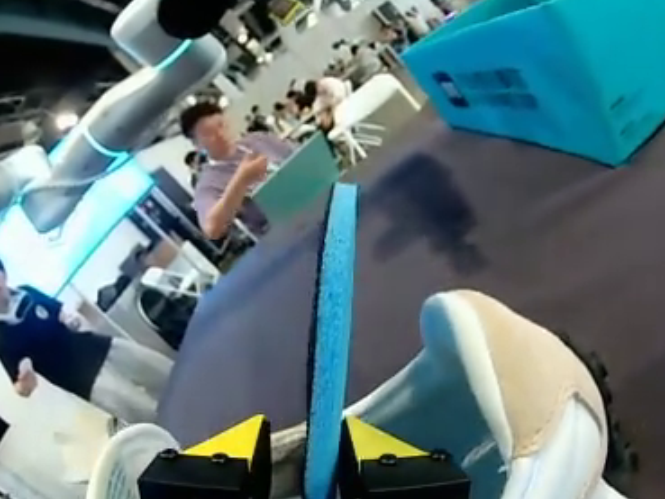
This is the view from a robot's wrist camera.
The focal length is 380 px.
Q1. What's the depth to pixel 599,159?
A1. 259 millimetres

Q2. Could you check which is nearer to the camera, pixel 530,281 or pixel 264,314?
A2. pixel 530,281

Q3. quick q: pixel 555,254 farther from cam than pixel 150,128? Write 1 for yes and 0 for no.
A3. 0

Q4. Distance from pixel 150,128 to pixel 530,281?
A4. 570 millimetres

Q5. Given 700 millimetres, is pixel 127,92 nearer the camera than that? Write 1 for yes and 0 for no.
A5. 1

